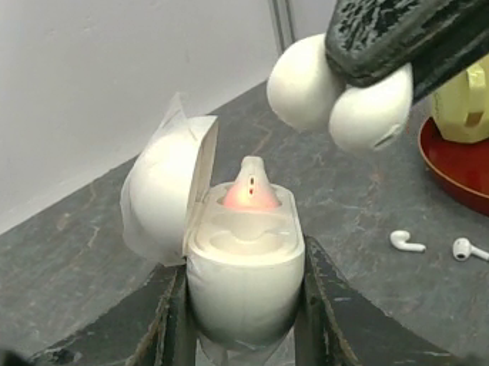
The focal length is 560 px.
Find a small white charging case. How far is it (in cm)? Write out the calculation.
Position in the image: (241, 251)
Endpoints: (149, 147), (293, 316)
Size in pixels = sqrt((293 - 149)^2 + (316 - 147)^2) = 222 px
Actual size: about 4.5 cm
Distance from the camera = focal length * actual size / size in pixels = 560 * 4.5 / 222 = 11.4 cm
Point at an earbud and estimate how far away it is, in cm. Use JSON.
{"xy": [464, 249], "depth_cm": 45.8}
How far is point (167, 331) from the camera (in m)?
0.091
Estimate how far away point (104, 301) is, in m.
0.506
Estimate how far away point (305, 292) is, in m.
0.115
